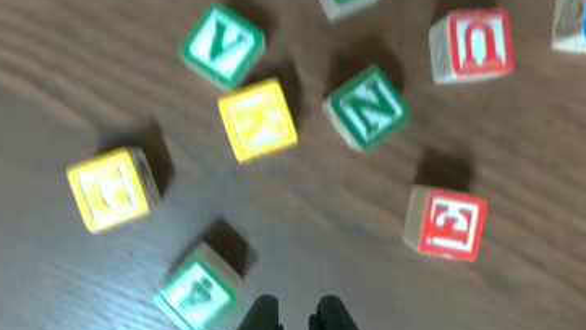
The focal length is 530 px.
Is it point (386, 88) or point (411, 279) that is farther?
point (411, 279)

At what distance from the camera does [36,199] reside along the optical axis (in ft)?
0.89

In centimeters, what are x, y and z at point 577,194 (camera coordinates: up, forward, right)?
(-1.6, 28.4, 15.4)

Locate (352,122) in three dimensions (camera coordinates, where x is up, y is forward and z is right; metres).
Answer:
(0.020, 0.246, 0.028)

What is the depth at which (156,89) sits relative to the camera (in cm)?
27.0

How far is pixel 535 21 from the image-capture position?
279 millimetres

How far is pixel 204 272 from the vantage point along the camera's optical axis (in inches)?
9.68

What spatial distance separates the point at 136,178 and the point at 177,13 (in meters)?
0.09

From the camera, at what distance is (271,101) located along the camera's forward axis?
0.24 meters

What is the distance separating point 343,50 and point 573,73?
0.13 m

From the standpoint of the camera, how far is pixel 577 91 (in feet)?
0.93

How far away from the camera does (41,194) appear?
0.27 m

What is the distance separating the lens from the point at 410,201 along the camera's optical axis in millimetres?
276

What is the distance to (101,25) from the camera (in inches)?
10.53

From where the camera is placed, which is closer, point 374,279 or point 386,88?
point 386,88

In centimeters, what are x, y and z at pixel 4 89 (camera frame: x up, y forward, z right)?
(3.9, 26.6, -14.8)

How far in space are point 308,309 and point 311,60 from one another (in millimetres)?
131

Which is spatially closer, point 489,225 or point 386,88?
point 386,88

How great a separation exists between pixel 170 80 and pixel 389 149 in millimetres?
120

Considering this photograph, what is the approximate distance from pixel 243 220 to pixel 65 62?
12.3 centimetres

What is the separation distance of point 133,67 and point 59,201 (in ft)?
0.26
